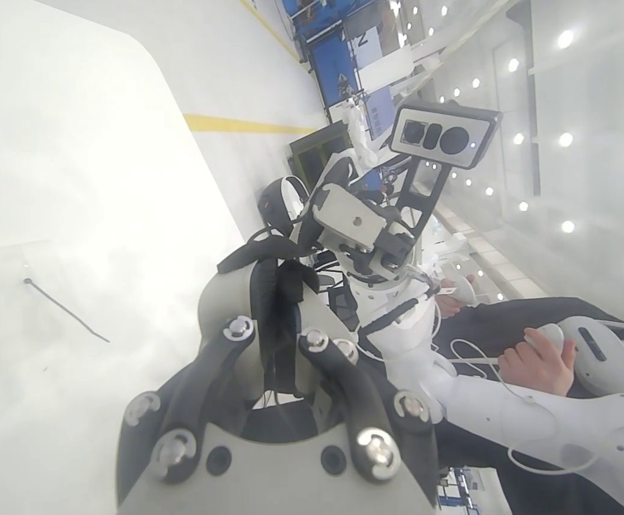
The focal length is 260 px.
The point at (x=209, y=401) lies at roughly 2.7 in from the camera.
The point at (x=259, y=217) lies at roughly 86.3 in from the camera.
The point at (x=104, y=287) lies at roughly 11.6 in from the camera.
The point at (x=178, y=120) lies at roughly 20.2 in from the camera.
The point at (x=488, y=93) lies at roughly 242.9 in from the camera.
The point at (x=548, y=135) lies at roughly 207.0 in from the camera.
